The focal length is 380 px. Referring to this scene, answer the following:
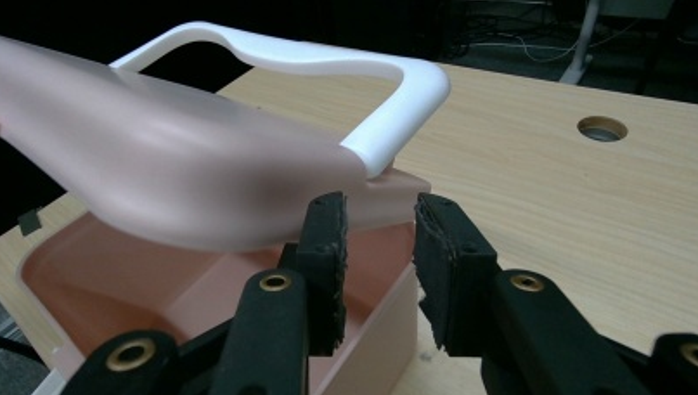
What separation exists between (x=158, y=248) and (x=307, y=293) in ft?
0.909

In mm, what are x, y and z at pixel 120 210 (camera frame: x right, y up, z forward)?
(-52, -3, 85)

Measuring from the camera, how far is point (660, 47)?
3.318 feet

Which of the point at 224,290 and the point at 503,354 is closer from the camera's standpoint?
the point at 503,354

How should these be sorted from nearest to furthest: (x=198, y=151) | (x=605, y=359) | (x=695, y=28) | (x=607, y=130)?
(x=605, y=359), (x=198, y=151), (x=607, y=130), (x=695, y=28)

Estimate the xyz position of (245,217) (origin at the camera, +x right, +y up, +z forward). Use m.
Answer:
(-0.024, -0.005, 0.087)

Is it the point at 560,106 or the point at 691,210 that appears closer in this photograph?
the point at 691,210

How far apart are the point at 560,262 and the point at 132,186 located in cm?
33.2

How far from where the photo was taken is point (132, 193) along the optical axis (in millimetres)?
83

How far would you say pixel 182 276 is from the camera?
13.12 inches

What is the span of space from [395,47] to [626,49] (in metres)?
1.039

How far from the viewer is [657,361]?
0.056 metres

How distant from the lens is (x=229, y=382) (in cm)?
4.7

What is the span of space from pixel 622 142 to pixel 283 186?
1.466 feet

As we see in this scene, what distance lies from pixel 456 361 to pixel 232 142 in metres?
0.256

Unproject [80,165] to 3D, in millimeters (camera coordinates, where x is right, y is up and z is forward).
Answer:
(-68, 8, 94)

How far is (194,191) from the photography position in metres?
0.081

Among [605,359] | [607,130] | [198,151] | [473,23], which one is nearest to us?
[605,359]

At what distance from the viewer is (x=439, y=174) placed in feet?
1.361

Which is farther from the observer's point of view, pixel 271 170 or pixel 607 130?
pixel 607 130

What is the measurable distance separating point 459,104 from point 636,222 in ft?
0.812

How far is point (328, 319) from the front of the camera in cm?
7.5

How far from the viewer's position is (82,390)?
4.9 cm
